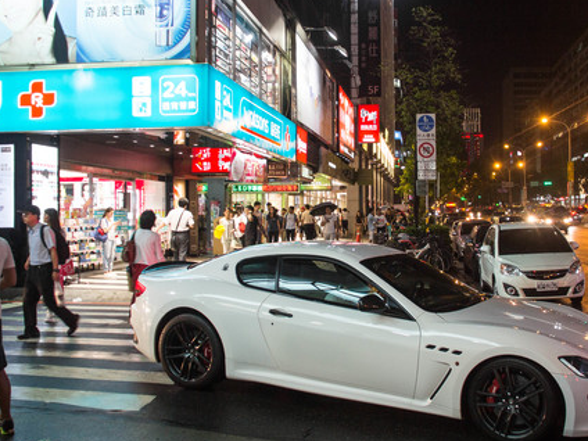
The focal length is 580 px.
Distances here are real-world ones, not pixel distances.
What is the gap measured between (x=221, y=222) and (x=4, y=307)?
8517 mm

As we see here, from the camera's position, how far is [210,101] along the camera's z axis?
1211 centimetres

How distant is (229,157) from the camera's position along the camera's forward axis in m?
18.7

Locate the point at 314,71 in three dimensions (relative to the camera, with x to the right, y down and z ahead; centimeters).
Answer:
(99, -705, 2734)

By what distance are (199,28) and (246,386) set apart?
9.00 meters

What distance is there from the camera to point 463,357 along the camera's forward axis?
4.25 meters

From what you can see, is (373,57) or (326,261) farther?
(373,57)

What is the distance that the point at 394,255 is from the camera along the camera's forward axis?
558 centimetres

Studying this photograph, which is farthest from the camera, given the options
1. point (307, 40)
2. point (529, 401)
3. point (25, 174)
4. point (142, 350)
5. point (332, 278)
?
point (307, 40)

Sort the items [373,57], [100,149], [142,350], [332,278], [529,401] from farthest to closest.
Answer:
1. [373,57]
2. [100,149]
3. [142,350]
4. [332,278]
5. [529,401]

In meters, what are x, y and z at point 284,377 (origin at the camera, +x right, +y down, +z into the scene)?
(-0.07, 1.38, 5.06)

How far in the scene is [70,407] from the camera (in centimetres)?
540

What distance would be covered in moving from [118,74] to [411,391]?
33.8 ft

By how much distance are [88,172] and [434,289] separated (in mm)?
13791

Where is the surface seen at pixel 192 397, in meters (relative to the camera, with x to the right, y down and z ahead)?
(-0.95, 1.67, 5.53)

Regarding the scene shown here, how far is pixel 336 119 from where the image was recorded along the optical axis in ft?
111

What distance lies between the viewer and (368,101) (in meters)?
48.7

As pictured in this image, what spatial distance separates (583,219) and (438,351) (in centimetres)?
5821

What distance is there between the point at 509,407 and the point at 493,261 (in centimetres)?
717

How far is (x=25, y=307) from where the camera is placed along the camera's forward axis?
27.8 ft

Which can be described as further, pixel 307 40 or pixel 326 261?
pixel 307 40

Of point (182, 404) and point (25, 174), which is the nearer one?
point (182, 404)

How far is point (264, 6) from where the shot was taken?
1953cm
